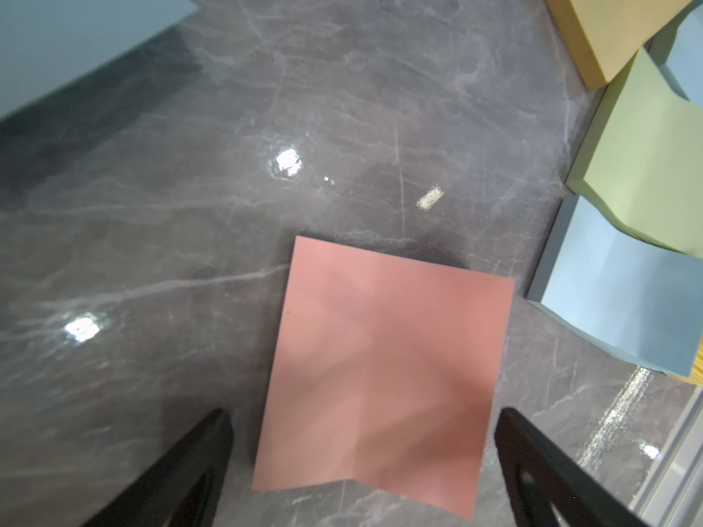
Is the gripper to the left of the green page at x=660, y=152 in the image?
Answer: yes
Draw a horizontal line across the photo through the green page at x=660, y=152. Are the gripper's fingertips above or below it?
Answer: below
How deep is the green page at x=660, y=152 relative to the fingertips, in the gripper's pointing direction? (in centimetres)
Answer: ~9.7 centimetres
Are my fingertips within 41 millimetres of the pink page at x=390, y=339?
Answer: yes
